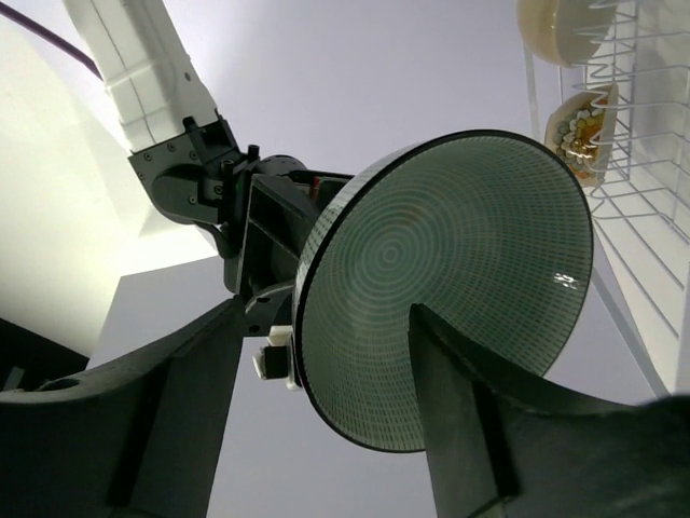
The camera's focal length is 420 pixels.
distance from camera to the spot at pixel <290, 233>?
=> 20.4 centimeters
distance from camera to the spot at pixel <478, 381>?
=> 8.0 centimeters
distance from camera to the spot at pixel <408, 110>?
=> 75.2 centimeters
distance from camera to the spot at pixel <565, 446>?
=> 4.9 centimeters
